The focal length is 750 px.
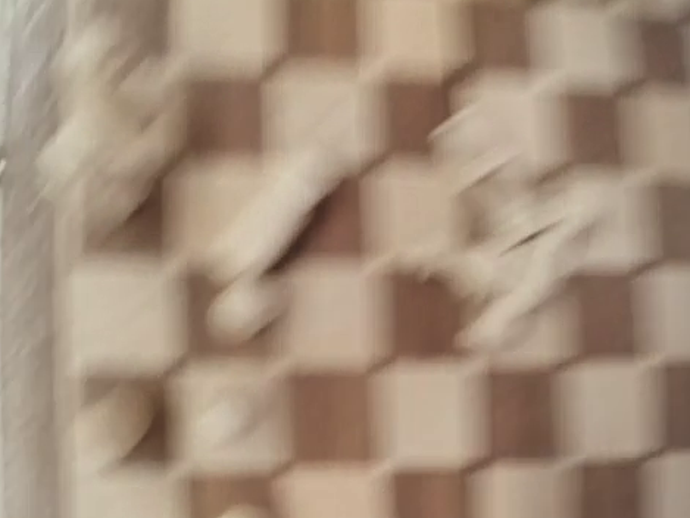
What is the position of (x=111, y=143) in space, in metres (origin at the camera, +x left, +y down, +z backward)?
(0.069, -0.034, -0.217)

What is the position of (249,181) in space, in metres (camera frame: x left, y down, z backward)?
(0.028, -0.023, -0.219)

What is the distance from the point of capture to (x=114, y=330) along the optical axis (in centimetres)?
21.1

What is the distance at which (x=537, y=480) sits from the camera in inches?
8.61

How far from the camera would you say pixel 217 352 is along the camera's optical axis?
0.213m

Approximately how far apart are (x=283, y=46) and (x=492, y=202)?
7.9 cm

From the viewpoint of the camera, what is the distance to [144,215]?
21.5cm

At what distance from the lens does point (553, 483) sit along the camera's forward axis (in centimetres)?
21.9

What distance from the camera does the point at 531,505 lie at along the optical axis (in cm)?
21.8

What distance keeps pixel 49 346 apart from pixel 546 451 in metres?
0.151

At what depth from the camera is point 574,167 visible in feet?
0.755

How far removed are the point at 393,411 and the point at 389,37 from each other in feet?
0.373

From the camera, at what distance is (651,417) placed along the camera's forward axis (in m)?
0.225

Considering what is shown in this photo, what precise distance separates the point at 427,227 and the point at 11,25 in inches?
5.76

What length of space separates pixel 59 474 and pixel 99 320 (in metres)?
0.046

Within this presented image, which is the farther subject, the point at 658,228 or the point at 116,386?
the point at 658,228

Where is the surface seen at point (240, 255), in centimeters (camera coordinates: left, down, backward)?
(2.9, -0.1, -21.0)

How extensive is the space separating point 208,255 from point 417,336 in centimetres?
6.5

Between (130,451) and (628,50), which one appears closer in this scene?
(130,451)

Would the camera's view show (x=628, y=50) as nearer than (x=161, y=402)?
No

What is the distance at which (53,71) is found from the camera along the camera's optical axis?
0.714ft
